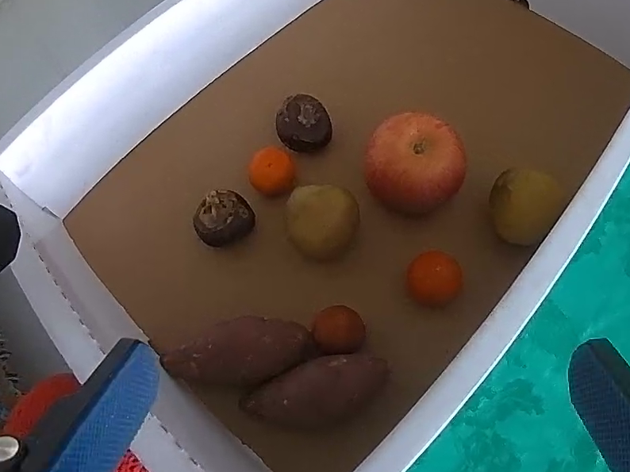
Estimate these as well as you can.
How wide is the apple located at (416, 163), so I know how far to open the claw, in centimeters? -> Around 6.9 cm.
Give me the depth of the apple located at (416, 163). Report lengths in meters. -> Around 0.319 m.
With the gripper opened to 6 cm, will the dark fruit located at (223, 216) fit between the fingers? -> Yes.
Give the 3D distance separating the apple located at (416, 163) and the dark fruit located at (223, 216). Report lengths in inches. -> Around 5.4 in.
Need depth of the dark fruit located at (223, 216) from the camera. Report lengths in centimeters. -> Around 32.9 cm.
